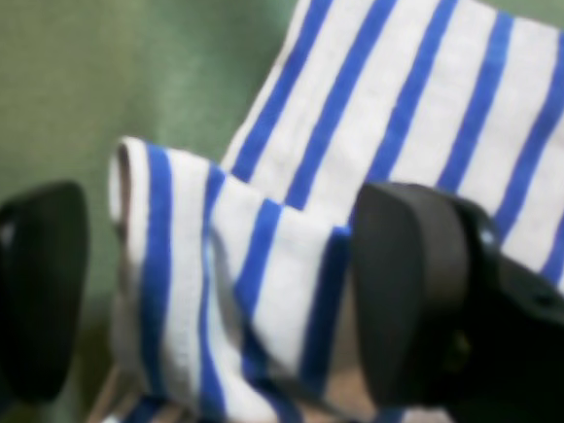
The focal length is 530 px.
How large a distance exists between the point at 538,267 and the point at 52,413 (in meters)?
0.135

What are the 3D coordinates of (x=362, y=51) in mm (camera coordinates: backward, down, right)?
(-168, -48, 23)

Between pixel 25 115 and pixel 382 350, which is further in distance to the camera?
pixel 25 115

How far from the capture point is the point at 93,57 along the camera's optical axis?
16.2cm

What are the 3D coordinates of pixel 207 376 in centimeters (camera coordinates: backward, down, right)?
(-11.9, 3.8, -1.7)

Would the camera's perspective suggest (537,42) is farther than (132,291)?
Yes

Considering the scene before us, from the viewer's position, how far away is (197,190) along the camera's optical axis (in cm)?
12.2

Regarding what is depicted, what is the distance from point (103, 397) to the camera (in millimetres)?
130

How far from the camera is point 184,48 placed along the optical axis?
167mm

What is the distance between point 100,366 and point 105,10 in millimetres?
111

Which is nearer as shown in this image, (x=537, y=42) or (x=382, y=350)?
(x=382, y=350)

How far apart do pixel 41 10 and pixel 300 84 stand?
0.282ft

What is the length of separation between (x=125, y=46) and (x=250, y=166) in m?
0.057

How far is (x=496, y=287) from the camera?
0.080 metres

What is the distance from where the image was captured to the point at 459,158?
0.518 feet

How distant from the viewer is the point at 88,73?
160mm

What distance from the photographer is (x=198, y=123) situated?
0.521 ft

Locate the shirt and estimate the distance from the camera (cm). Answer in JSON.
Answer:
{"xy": [225, 283], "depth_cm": 12.2}
